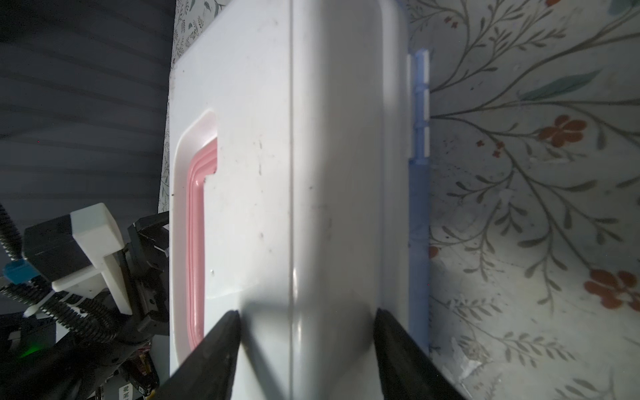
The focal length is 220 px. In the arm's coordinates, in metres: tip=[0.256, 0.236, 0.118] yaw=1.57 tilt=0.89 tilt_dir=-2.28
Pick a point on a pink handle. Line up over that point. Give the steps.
Pink handle: pixel (203, 165)
Going straight down, the gripper lands at: (306, 323)
Gap right in the picture: about -0.056 m
Gap up in the picture: about 0.068 m
Picture right, in the arm's axes = (cos(yaw), sin(yaw)) = (cos(1.57), sin(1.57)) = (0.001, 1.000)
Picture up, in the arm's axes = (-sin(yaw), cos(yaw)) = (-1.000, 0.001)
Move = gap right * picture right + gap up * picture up = -0.056 * (0.001, 1.000) + 0.068 * (-1.000, 0.001) = (-0.068, -0.056) m
New position = tip + move = (0.256, 0.236) + (-0.068, -0.056) = (0.188, 0.180) m
Length of the move = sqrt((-0.068)^2 + (-0.056)^2) = 0.088 m
Lined up to begin with (within 0.02 m)? 0.088 >= 0.02, so no
